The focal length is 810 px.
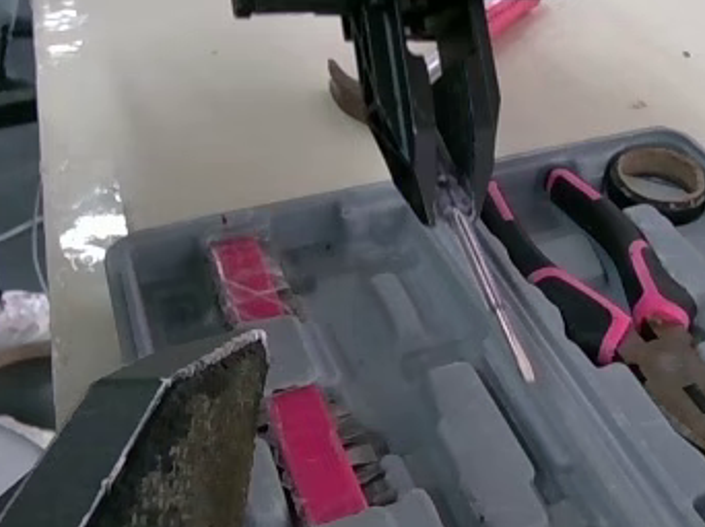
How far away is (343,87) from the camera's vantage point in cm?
39.5

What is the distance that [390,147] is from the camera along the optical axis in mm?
254

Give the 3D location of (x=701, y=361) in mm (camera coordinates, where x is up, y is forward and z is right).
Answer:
(-32, 245, 113)

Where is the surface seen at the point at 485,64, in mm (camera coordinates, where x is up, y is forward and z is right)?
(63, 255, 43)

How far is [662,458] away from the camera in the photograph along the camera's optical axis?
21.9 centimetres

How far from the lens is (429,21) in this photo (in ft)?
0.88

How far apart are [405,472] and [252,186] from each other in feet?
0.55

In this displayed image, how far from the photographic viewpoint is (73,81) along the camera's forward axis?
43.7 centimetres

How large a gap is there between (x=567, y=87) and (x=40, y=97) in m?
0.27

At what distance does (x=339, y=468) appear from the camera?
0.725 ft

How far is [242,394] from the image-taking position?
9.5 cm

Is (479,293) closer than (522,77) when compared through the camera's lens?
Yes

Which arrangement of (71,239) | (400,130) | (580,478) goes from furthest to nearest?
(71,239) → (400,130) → (580,478)

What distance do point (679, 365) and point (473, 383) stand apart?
68 mm

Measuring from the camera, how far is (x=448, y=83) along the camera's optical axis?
26.5 cm

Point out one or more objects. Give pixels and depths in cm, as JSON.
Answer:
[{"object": "tape roll", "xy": [658, 176], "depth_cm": 33.8}]

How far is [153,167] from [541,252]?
0.587 feet

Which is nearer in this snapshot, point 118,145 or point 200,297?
point 200,297
